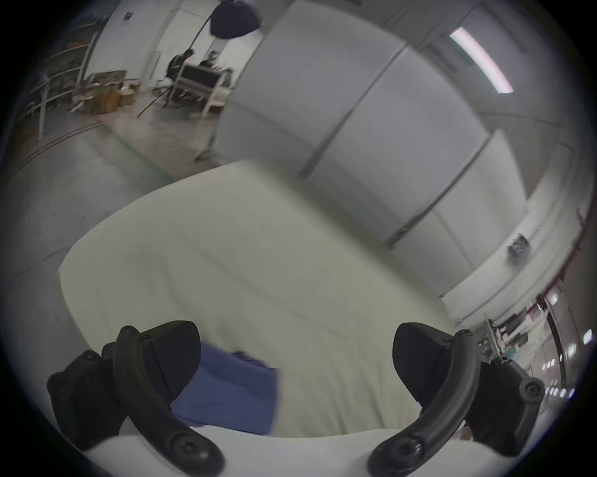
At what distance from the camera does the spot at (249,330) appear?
I'd say 34.5 cm.
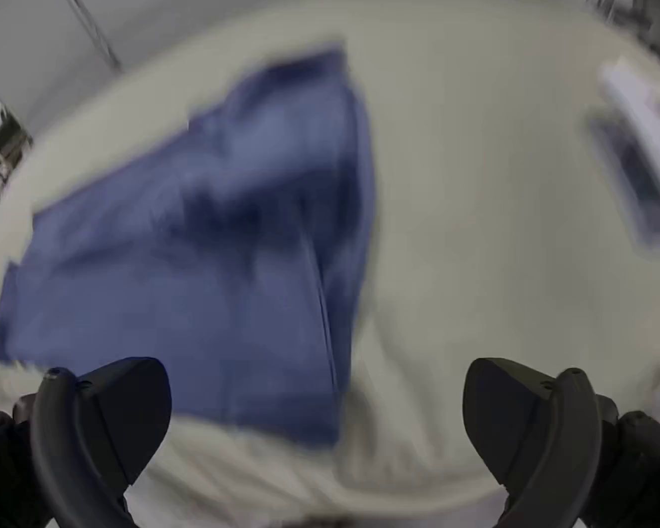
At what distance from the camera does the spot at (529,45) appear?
I'd say 26.6 cm.
